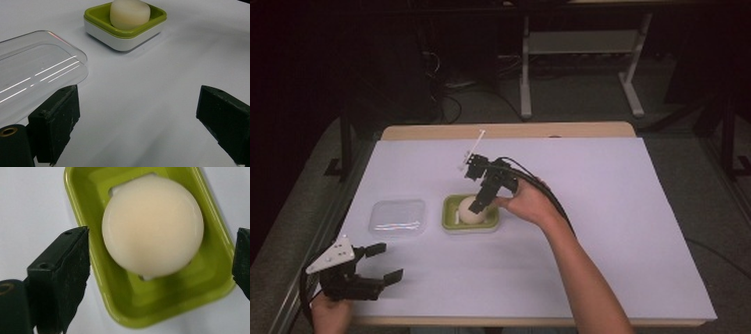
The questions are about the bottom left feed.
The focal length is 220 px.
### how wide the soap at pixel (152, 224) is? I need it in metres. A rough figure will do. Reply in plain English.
The estimated width of the soap at pixel (152, 224) is 0.06 metres.

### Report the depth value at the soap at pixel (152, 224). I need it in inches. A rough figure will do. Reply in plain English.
The range from the camera to the soap at pixel (152, 224) is 5 inches.

